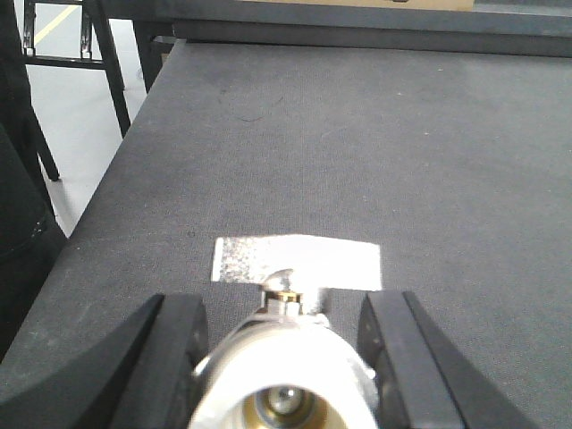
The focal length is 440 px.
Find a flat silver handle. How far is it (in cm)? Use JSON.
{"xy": [299, 261], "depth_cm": 12.1}
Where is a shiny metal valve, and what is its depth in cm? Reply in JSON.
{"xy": [286, 358], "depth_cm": 8.8}
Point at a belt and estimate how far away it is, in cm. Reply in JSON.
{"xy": [357, 134], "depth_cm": 63.9}
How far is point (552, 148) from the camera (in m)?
0.613
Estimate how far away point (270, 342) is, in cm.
9.2
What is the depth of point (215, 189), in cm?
54.5
